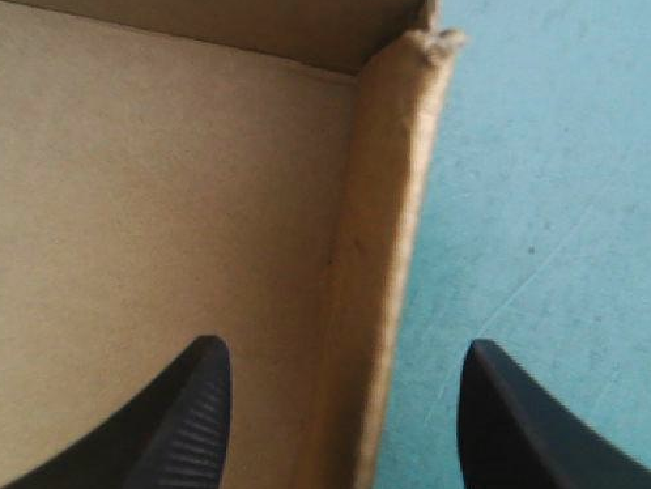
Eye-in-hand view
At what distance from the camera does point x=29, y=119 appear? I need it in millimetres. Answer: I'd estimate 190 millimetres.
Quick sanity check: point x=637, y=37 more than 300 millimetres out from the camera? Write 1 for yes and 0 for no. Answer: 0
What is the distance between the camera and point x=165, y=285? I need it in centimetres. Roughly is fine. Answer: That's 20 centimetres.
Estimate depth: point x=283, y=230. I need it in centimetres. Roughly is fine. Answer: I'd estimate 20 centimetres.
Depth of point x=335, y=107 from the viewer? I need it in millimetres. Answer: About 192 millimetres from the camera.
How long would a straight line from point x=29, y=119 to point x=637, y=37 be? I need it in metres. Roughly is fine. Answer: That's roughly 0.18 metres.
